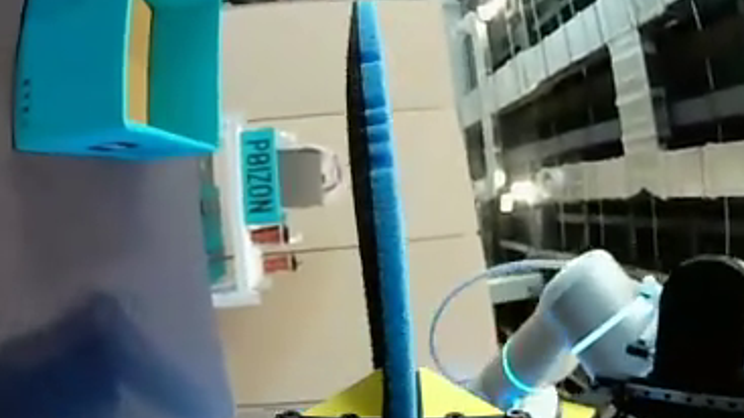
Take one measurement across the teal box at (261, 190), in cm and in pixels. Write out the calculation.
True size ≈ 41.0 cm
Endpoints: (256, 128), (264, 225)
Apparent size = √((264 - 256)² + (225 - 128)²) = 97 px
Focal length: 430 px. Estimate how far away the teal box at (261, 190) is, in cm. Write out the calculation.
Distance from the camera = focal length × true size / apparent size = 430 × 41.0 / 97 = 181.8 cm
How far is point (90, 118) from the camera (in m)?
0.296
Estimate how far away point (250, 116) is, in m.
2.359
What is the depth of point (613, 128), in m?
4.675
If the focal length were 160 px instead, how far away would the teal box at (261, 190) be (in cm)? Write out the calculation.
Distance from the camera = focal length × true size / apparent size = 160 × 41.0 / 97 = 67.6 cm
